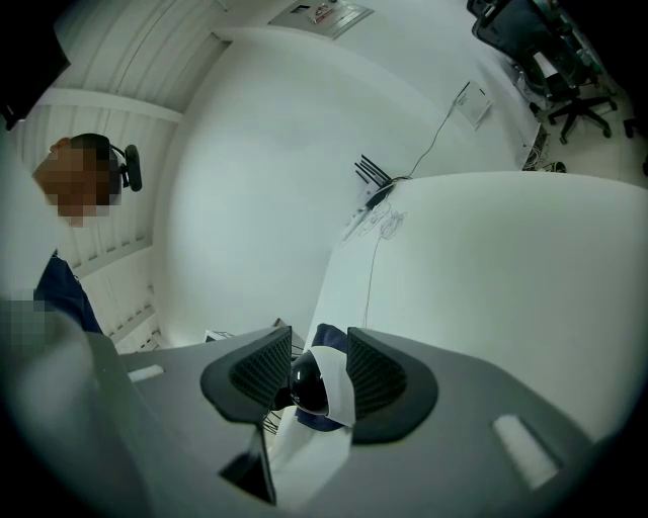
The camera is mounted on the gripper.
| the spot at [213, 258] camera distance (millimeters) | 1321 |
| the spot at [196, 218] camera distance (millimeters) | 1184 |
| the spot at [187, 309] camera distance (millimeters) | 1722 |
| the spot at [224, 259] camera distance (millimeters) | 1304 |
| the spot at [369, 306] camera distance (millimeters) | 296 |
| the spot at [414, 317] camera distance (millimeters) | 183 |
